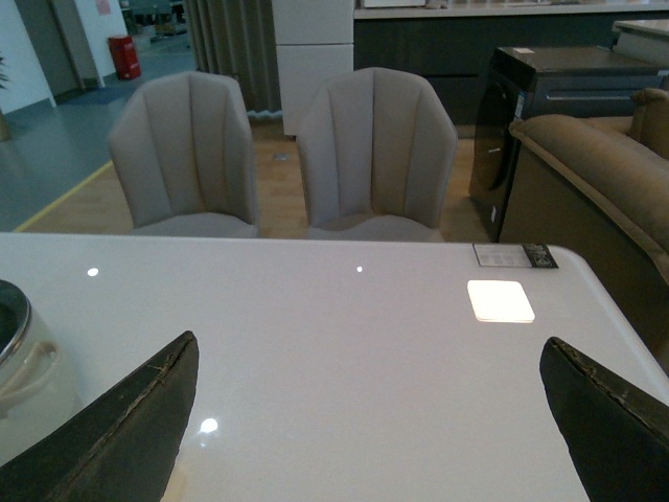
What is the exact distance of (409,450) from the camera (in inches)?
17.98

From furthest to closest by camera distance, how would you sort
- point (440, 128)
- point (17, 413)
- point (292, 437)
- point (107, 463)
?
1. point (440, 128)
2. point (292, 437)
3. point (17, 413)
4. point (107, 463)

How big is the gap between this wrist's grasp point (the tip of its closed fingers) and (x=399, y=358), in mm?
490

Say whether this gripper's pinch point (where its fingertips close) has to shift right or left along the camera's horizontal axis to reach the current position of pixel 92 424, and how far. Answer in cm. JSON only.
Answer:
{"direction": "left", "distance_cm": 4.8}

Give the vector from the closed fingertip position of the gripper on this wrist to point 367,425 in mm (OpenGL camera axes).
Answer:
(30, -174, -382)

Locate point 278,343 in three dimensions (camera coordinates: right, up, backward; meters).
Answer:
(-0.080, -0.125, -0.593)

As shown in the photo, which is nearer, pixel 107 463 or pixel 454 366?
pixel 107 463

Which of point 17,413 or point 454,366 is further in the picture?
point 454,366

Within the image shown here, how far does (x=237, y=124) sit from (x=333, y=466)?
102.1cm

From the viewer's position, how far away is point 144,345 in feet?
1.934

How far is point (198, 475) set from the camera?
16.90 inches

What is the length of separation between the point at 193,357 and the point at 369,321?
545mm

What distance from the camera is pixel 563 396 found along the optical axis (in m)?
0.091

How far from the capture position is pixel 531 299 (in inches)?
26.36

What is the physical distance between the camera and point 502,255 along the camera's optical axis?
77.2 cm

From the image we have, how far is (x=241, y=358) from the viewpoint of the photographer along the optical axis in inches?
22.43

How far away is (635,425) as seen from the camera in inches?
2.85

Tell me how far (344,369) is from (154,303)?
13.15 inches

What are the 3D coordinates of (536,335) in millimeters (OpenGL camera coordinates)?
(295, -116, -605)

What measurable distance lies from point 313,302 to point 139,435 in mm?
596

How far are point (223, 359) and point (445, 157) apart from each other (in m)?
0.835

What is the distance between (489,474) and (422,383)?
0.425 ft

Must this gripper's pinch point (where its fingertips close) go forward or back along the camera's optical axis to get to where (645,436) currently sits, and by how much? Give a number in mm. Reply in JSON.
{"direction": "back", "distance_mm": 30}

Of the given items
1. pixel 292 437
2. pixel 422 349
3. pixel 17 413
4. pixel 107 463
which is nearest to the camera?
pixel 107 463

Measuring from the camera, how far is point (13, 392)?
361 millimetres

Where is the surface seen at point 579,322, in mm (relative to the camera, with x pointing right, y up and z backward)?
(372, -101, -628)
